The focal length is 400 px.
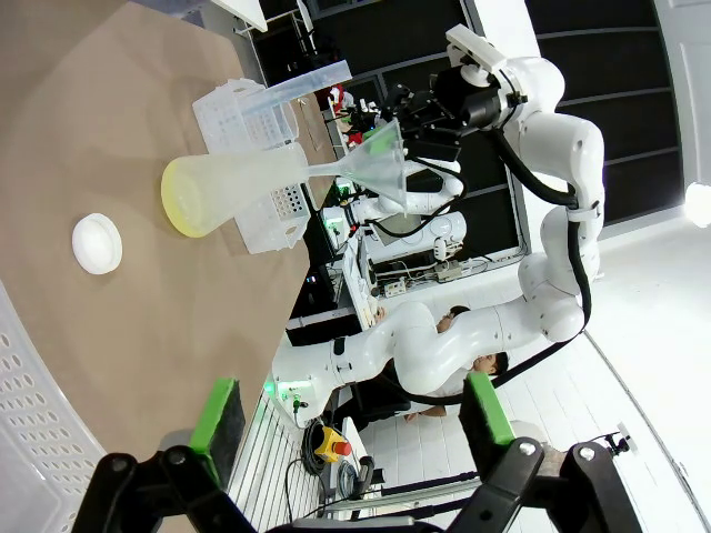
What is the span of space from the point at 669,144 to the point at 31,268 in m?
5.632

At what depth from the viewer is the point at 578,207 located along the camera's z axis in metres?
0.527

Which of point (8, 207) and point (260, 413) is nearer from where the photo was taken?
point (8, 207)

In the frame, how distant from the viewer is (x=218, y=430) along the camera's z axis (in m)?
0.112

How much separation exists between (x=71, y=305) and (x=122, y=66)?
0.305m

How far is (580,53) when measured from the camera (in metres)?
3.386

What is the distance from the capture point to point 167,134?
1.537 feet

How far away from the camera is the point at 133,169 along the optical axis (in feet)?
1.258

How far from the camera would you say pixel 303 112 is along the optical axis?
1985mm

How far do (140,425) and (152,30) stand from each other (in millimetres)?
522

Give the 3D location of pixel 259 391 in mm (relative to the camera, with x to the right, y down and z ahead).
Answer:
(-135, 168, 550)

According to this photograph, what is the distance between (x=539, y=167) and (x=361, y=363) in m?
0.560

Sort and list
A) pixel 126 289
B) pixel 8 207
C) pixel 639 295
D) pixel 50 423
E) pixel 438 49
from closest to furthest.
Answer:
pixel 50 423, pixel 8 207, pixel 126 289, pixel 639 295, pixel 438 49

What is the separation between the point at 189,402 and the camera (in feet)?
1.258

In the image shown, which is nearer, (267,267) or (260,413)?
(267,267)

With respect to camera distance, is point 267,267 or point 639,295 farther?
point 639,295

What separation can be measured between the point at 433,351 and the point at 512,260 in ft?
14.252

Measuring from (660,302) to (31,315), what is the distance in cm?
410.0

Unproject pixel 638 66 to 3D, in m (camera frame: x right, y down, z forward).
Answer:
(3.255, -2.379, 3.334)

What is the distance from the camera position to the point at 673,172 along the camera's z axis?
3859 millimetres

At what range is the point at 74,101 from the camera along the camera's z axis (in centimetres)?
29.5

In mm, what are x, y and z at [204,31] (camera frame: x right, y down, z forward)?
(-294, -477, 656)

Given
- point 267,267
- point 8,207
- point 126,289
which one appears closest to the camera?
point 8,207
